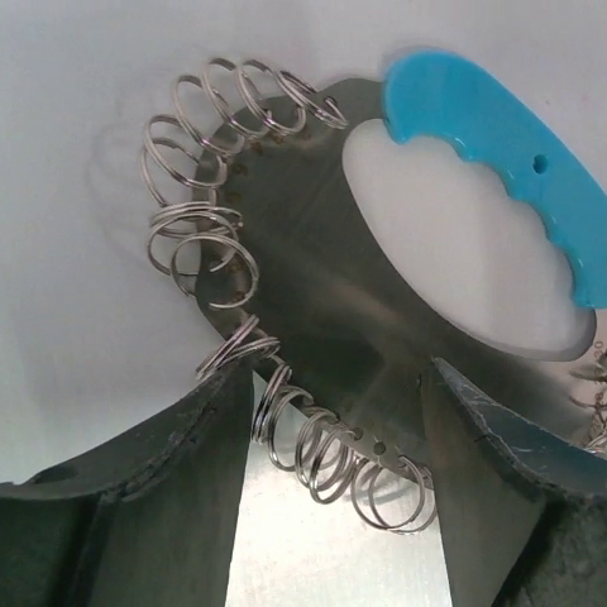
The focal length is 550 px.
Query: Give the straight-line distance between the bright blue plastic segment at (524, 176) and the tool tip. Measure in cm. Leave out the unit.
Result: 9
